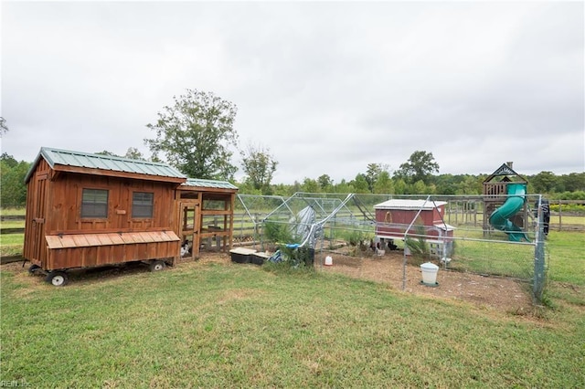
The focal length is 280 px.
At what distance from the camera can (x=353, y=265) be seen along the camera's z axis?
9.11 metres

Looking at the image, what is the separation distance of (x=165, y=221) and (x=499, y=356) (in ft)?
26.8

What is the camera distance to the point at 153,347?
11.6ft

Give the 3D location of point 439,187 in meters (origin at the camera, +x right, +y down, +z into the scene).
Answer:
(23.67, -1.11, 44.41)

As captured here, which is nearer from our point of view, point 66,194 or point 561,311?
point 561,311

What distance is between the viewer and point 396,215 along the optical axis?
10906 mm

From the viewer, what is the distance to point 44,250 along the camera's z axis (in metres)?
6.24

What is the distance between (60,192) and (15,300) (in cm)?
238

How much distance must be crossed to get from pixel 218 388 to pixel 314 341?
4.87ft

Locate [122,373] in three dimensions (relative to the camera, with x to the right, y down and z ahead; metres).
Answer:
(-1.83, 1.93, 2.96)

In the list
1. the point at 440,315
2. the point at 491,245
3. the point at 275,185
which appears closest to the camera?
the point at 440,315

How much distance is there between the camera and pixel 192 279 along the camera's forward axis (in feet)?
22.7

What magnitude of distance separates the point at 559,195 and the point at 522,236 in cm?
2855

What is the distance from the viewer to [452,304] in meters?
5.50

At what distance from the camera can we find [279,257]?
8.59 metres

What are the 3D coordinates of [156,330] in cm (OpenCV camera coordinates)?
(-198, 198, 402)

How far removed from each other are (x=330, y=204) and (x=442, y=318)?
857 cm

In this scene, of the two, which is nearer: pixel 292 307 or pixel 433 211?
pixel 292 307

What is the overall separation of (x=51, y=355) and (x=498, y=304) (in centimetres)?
750

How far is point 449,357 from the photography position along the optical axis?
349 centimetres

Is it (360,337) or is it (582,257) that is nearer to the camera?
(360,337)

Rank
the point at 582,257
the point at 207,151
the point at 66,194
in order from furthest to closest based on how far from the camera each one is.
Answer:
the point at 207,151
the point at 582,257
the point at 66,194

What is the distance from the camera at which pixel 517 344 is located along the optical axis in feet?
12.7
